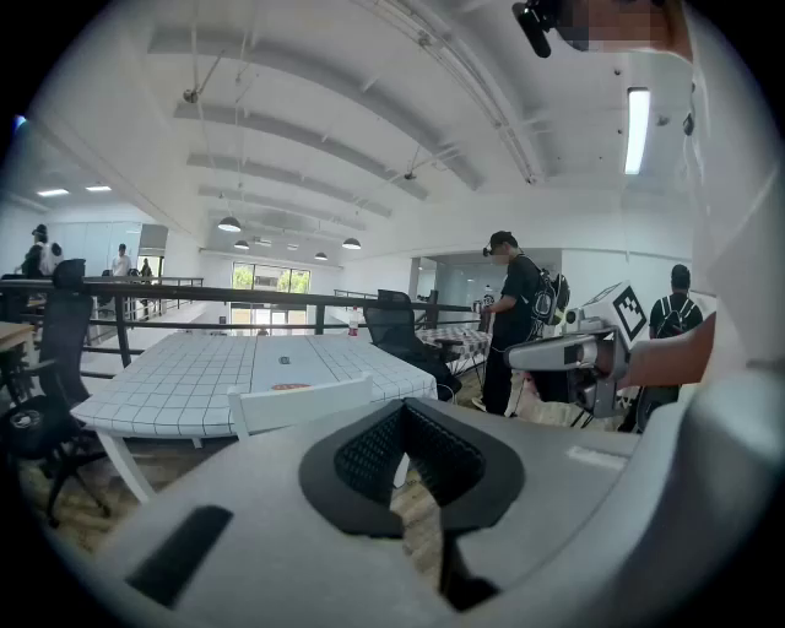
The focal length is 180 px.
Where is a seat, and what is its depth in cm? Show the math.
Location: (390, 328)
Edges: (378, 305), (454, 395)
Apparent span = √((454 − 378)² + (395 − 305)²) = 118 px
Real span ≈ 90.8 cm
Depth = focal length × real span / apparent span = 180 × 90.8 / 118 = 138.5 cm
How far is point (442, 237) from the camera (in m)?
4.126
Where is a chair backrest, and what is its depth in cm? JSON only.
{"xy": [258, 412], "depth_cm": 33.7}
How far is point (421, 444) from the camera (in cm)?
8.8
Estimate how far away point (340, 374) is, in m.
0.701
